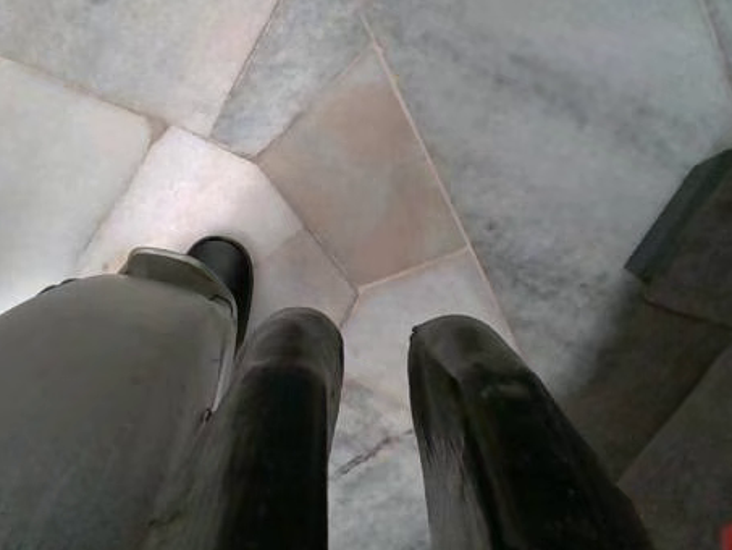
Operator: How far is pixel (571,439) from me, looking through this camera (cm)? Just the number.
Robot: 6.8
Operator: For this image, determine the depth of pixel (391,431). (in cm) Just the number.
Robot: 66.3
Operator: In this picture, how far from the camera is pixel (385,287) (cm)? Just the number.
Robot: 64.0
Operator: I'd like to know which is nearer the camera: pixel (26,16) or pixel (388,526).
Robot: pixel (26,16)
